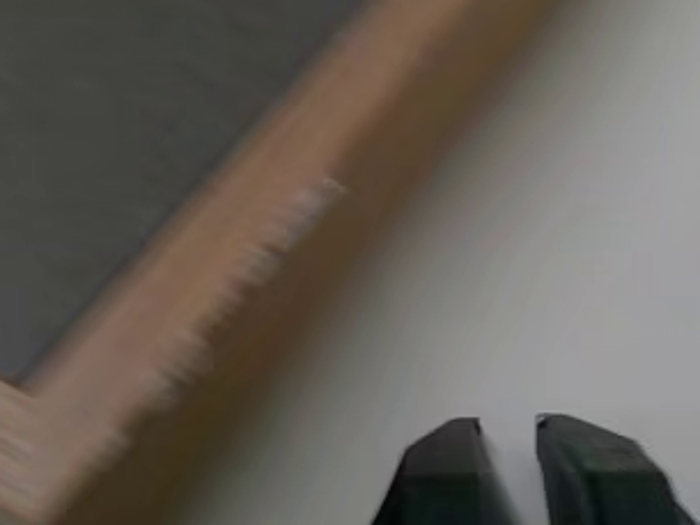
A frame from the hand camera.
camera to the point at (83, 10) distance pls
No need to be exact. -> 121mm.
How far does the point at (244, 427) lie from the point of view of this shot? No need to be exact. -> 96mm.
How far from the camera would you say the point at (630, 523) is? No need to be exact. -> 68mm.
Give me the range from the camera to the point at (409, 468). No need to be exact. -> 75mm.
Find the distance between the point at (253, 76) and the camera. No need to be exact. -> 112mm.
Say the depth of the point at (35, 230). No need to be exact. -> 97mm.
